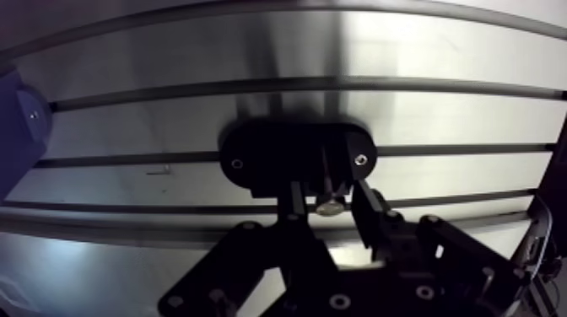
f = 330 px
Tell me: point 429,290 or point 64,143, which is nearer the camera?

point 429,290

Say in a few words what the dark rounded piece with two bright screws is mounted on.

The silver slotted surface

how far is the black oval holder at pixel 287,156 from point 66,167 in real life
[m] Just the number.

0.185

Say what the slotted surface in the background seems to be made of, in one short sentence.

It seems to be made of shiny metal.

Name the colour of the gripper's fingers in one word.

Black

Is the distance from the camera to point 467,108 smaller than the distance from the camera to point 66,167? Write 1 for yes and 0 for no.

1

